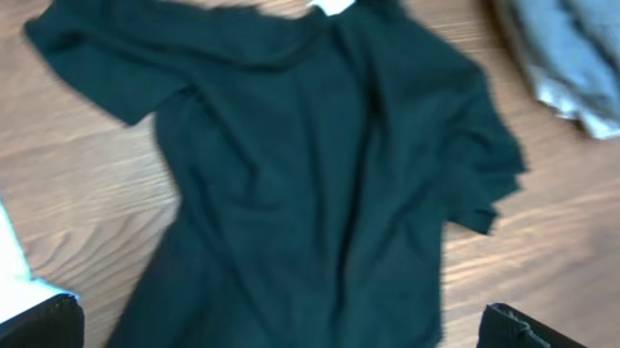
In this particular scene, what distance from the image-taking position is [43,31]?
392mm

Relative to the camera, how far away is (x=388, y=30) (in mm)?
489

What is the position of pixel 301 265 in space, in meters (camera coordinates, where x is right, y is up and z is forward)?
(-0.010, -0.091, 0.419)

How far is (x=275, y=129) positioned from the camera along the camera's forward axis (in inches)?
17.35

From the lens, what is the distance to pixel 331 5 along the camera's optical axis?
441 millimetres

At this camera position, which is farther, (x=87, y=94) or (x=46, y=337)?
(x=87, y=94)

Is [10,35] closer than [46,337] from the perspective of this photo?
No

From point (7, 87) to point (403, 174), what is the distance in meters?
0.420

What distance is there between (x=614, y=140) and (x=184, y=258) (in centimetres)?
54.5

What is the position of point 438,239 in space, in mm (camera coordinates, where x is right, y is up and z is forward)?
(140, -72, 466)

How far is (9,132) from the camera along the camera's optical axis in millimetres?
387

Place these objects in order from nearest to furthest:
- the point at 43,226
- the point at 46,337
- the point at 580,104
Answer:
the point at 46,337
the point at 43,226
the point at 580,104

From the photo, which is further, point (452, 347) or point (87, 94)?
point (452, 347)

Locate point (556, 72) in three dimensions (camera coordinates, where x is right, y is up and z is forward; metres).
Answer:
(0.270, 0.112, 0.472)

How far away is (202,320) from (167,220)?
103 millimetres

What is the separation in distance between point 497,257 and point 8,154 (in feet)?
1.737

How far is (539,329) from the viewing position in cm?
8.1

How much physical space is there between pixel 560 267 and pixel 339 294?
0.275 m

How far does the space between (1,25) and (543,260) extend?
25.39 inches

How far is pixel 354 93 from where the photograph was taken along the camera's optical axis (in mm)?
469

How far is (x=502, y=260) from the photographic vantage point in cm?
49.0

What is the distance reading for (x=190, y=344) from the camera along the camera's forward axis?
390 mm

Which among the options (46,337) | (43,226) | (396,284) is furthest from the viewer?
(396,284)
